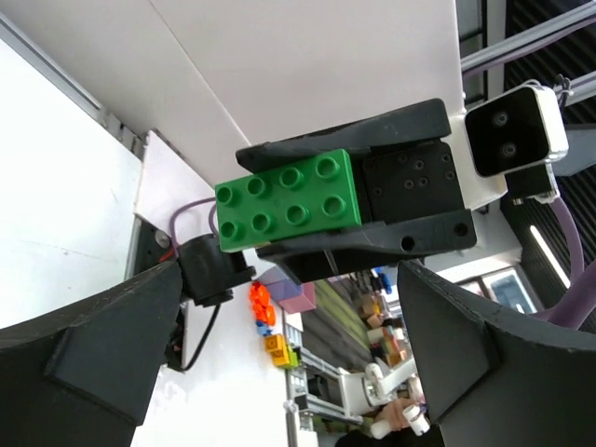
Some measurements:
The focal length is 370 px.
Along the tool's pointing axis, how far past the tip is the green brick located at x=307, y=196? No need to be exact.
2 cm.

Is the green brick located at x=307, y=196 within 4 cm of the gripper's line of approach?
Yes.

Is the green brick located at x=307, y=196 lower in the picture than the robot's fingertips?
No.

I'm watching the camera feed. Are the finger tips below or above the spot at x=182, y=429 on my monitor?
Above.

